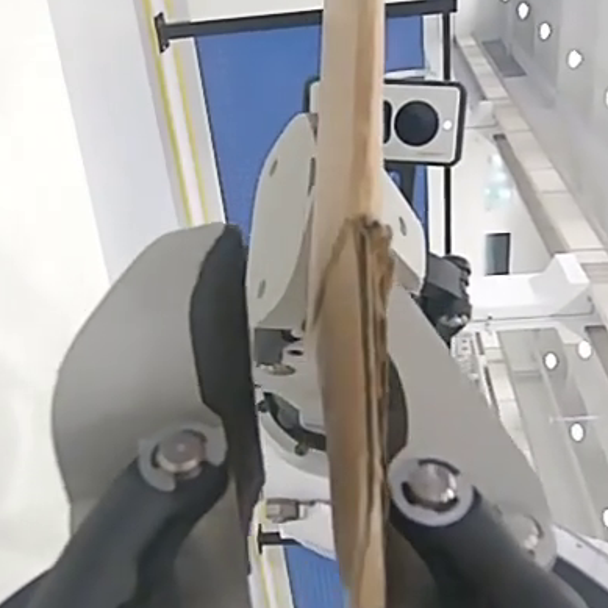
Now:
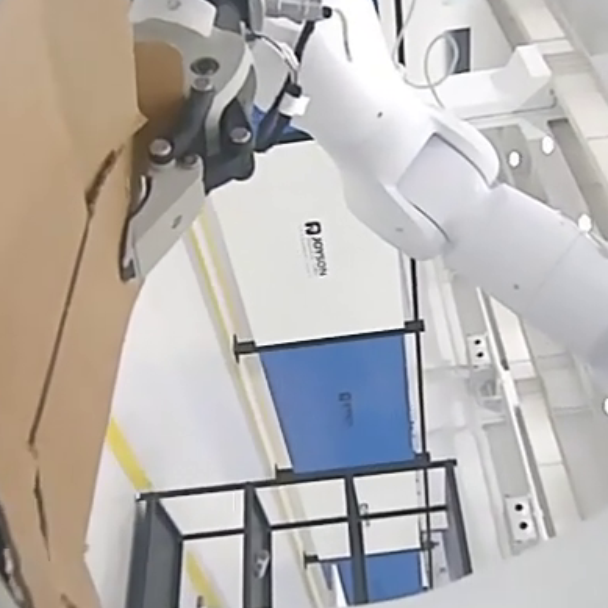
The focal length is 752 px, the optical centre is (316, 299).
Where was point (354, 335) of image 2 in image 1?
hidden
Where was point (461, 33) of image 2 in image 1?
[502, 237]
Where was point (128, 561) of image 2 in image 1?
out of view
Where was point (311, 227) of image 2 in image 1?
hidden
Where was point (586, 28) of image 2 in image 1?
out of view
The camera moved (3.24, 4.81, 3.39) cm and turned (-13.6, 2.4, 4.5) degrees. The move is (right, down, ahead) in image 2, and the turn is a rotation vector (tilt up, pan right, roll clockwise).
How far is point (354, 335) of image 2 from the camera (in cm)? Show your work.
Same point in image 1: hidden, so can't triangulate
Depth by eye ≈ 430.3 cm
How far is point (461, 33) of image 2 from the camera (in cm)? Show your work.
Same point in image 1: (502, 237)
Lens distortion: small
Corrected for the turn = (502, 237) rotated by (13.6, -2.4, -4.5) degrees = (465, 38)
Shift in y = 38 - 33 = 5 px, too small to triangulate
Depth by eye ≈ 610.2 cm
